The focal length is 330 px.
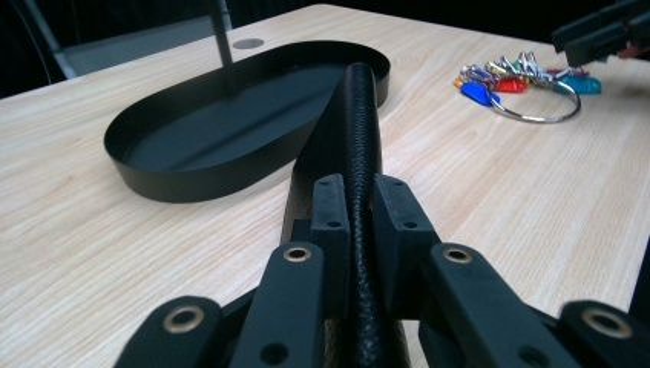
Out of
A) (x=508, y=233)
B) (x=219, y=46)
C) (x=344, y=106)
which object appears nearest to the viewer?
(x=344, y=106)

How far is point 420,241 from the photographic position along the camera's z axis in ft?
0.250

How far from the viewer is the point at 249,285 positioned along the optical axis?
0.196 m

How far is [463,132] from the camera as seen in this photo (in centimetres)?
30.6

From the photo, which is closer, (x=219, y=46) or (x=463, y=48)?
(x=219, y=46)

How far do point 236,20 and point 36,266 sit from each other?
1.680 meters

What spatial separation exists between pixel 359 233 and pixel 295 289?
0.046 metres

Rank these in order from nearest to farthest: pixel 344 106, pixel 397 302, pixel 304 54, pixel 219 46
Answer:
1. pixel 397 302
2. pixel 344 106
3. pixel 219 46
4. pixel 304 54

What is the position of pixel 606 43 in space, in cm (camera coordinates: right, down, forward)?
(24.7, -12.4, 29.0)

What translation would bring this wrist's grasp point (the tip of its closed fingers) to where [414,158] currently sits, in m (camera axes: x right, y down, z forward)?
(0.065, -0.029, 0.166)

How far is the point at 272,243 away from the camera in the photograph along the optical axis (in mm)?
219

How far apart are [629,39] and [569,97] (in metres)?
0.071

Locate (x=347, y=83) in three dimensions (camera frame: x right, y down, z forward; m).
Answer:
(0.014, -0.062, 0.206)

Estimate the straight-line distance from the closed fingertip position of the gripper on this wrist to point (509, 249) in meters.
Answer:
0.145

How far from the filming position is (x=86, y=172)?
0.934 feet

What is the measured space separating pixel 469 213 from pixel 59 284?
0.877 ft

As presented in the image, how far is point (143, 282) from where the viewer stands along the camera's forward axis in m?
0.200

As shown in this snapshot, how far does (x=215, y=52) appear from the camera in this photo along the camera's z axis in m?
0.498

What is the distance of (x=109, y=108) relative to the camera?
373mm

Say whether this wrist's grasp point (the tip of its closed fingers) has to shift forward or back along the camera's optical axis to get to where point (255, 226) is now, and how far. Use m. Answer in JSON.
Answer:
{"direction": "forward", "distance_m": 0.118}

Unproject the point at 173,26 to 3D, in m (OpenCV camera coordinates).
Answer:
(-0.718, -0.747, 1.567)

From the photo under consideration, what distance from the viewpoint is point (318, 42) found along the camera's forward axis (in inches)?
16.45

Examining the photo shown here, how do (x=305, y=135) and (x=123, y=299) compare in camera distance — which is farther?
(x=305, y=135)

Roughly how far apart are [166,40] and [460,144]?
1.651 m

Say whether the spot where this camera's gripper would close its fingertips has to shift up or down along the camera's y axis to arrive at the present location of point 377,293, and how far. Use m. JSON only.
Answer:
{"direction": "down", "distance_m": 0.021}

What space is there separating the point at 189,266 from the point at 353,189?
0.434 ft

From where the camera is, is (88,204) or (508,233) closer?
(508,233)
